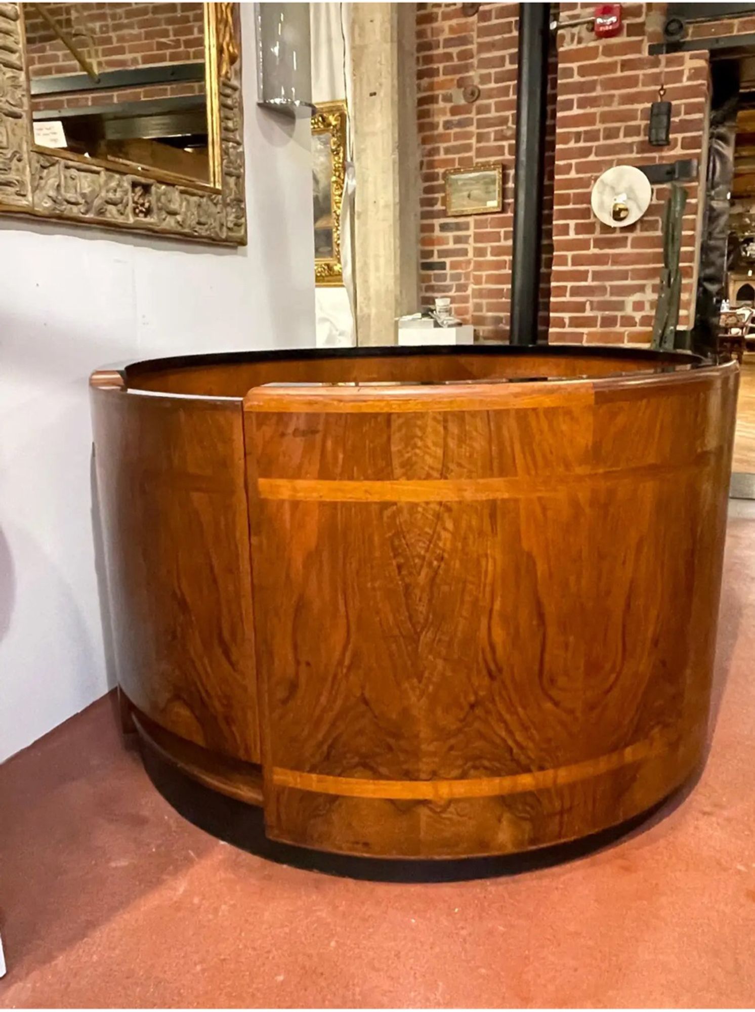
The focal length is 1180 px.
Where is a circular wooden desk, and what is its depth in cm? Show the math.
Position in the image: (420, 584)
Endpoints: (106, 563), (713, 604)
Size in pixels = √((713 − 106)² + (604 − 563)²) = 608 px
Real size ≈ 160.0 cm
Depth = focal length × real size ÷ size in pixels = 1180 × 160.0 ÷ 608 = 310.5 cm
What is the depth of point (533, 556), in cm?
304.5
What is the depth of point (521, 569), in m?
3.045
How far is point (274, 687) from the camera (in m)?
3.112
